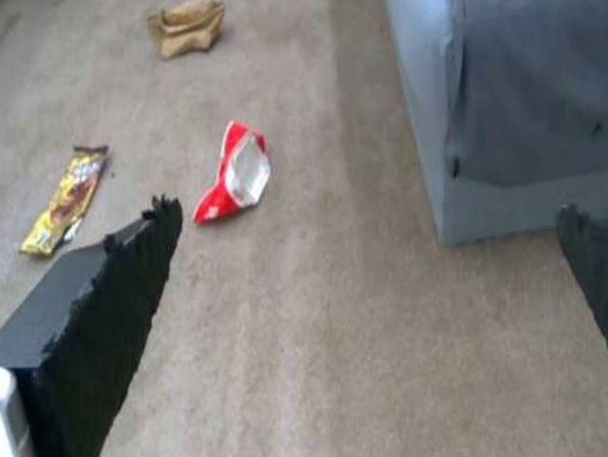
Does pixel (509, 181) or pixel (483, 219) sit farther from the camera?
My answer is pixel (483, 219).
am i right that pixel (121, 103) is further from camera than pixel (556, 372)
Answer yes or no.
yes
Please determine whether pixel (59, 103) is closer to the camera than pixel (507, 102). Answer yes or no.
no
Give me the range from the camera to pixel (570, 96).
Estimated at 411 millimeters.
